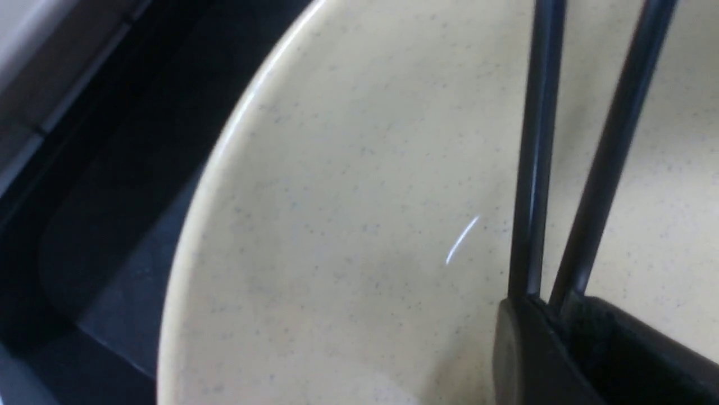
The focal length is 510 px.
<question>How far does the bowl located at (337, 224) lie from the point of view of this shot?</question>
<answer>12.8 centimetres</answer>
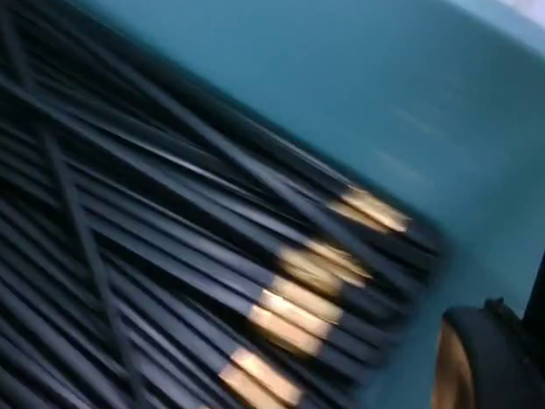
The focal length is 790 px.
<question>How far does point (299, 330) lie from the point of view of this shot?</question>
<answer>26.5 centimetres</answer>
